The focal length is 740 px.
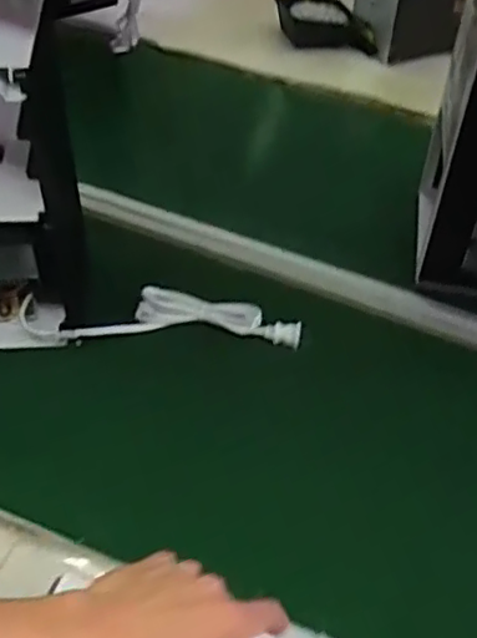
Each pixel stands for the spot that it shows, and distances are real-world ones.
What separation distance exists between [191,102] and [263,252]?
400 mm

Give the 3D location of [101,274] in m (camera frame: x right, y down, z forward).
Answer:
(-0.182, -0.060, 1.013)

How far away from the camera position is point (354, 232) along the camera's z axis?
1.340m

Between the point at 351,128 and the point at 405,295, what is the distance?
1.452 feet

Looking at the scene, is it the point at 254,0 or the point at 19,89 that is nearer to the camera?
the point at 19,89

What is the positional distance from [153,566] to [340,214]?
36.93 inches

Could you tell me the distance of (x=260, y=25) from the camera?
1.326 m

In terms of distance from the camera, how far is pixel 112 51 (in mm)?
1242

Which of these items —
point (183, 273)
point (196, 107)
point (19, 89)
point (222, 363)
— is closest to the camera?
point (19, 89)

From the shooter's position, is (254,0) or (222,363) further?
(254,0)

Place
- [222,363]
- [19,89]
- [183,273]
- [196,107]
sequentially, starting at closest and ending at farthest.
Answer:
[19,89] < [222,363] < [183,273] < [196,107]

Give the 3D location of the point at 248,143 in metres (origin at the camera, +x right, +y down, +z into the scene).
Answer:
(0.018, -0.303, 1.279)

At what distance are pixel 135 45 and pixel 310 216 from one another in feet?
1.393

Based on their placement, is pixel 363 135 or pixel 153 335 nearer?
pixel 153 335

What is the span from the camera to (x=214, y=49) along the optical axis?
134.5 centimetres

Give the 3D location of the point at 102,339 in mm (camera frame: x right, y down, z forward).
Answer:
(-154, 23, 871)

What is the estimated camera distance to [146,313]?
887mm

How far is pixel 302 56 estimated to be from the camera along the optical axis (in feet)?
4.408

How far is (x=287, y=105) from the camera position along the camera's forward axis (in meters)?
1.263

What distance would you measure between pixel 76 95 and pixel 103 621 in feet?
2.939

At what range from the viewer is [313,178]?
132.2 centimetres

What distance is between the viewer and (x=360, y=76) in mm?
1319

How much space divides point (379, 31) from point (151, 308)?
0.744 meters
